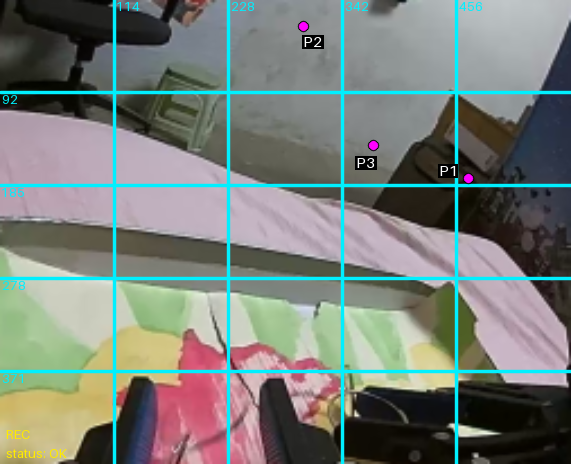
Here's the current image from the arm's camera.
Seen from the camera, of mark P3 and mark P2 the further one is mark P3.
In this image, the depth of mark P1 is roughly 5 ft.
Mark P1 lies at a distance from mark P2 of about 4 ft.
